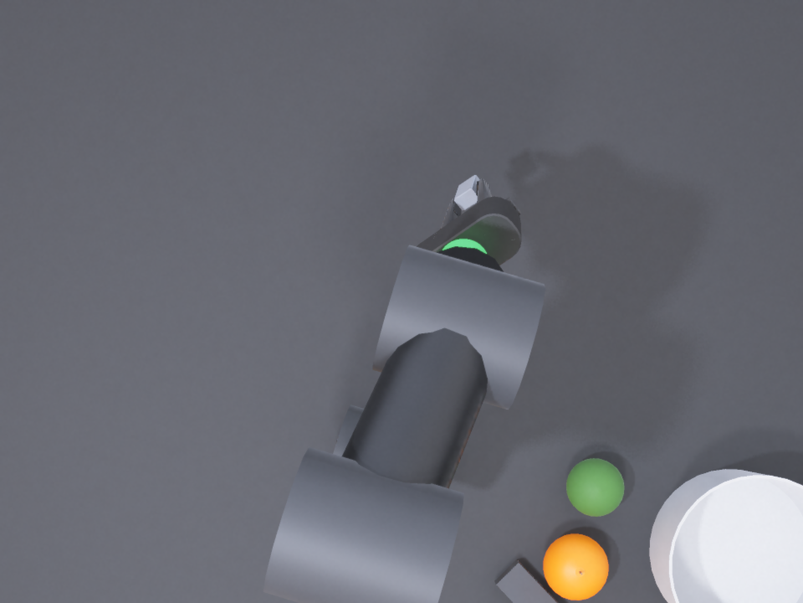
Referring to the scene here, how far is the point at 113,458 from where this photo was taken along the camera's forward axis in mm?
1315

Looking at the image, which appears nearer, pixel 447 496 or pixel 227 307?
pixel 447 496

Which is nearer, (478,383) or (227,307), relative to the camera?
(478,383)

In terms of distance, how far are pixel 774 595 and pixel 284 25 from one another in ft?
2.966

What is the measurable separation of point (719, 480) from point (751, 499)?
111mm

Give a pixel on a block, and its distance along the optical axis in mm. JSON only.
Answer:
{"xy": [467, 193], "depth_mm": 1126}

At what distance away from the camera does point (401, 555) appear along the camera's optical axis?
2.320 feet

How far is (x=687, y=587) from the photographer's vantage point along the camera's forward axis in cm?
129.0

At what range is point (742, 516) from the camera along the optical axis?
4.246 feet

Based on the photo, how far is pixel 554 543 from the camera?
1264mm

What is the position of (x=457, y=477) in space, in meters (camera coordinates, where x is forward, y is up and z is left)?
(1.307, -0.211, -0.067)

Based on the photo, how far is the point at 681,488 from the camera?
1288 millimetres

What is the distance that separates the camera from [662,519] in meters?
1.268

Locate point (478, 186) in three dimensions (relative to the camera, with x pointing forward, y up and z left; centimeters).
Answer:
(112.5, 11.8, -7.9)

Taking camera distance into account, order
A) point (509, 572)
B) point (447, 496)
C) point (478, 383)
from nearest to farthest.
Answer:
point (447, 496) < point (478, 383) < point (509, 572)

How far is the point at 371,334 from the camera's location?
1321 mm

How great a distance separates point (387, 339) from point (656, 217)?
0.602 meters

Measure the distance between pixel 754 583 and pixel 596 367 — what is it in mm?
313
